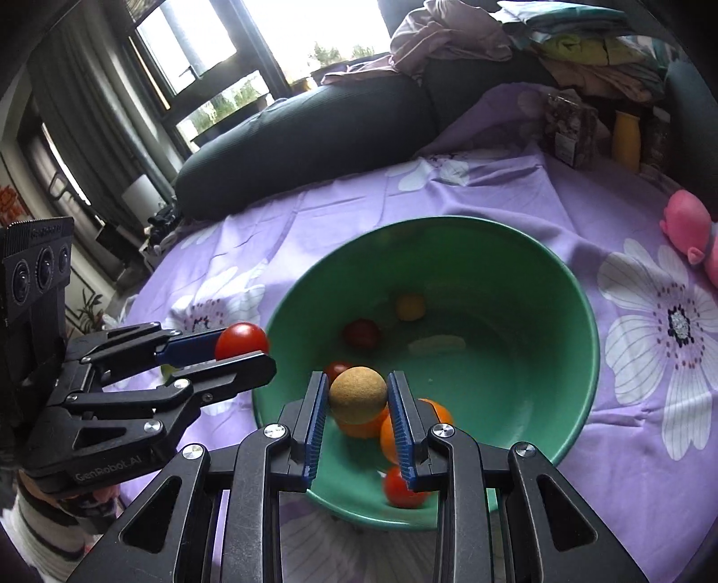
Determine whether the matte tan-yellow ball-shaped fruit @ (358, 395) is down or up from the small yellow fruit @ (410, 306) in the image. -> Down.
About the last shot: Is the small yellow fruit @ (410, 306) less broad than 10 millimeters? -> Nope.
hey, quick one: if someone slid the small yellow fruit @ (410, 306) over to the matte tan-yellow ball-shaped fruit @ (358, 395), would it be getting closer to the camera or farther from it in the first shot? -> Closer.
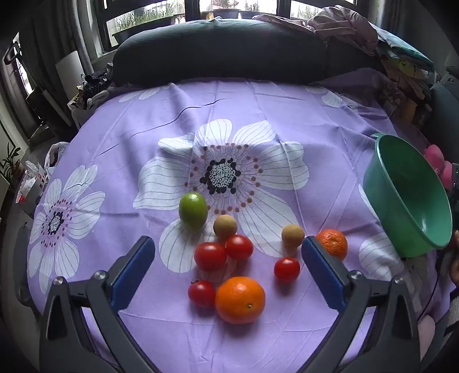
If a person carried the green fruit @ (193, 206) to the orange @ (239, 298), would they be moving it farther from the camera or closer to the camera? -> Closer.
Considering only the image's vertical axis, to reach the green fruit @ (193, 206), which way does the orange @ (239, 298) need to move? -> Up.
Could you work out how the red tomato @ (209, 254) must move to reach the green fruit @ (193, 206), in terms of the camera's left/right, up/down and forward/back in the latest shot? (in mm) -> 20 millimeters to the left / 43 millimeters up / 29 millimeters forward.
